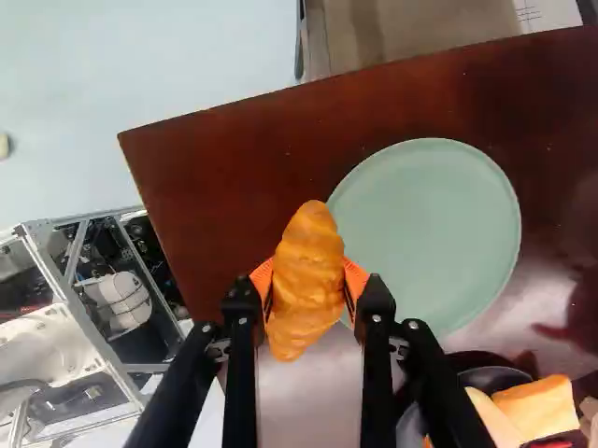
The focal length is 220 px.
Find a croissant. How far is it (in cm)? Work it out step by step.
Location: (308, 273)
Edges: (272, 278), (342, 284)
Apparent span = √((342 − 272)² + (284 − 278)²) = 70 px
Physical span ≈ 5.1 cm
Depth = focal length × physical span / apparent span = 220 × 5.1 / 70 = 16.0 cm
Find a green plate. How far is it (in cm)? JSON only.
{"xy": [426, 210], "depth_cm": 26.8}
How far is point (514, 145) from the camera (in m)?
0.267
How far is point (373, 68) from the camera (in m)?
0.240
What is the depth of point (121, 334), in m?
0.641
